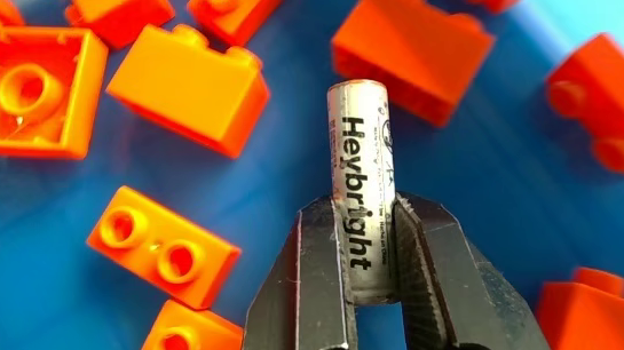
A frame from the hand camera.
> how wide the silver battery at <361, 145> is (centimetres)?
1.3 cm
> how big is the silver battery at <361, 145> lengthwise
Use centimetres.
4.9 cm
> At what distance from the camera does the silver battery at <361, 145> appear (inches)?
3.9 in
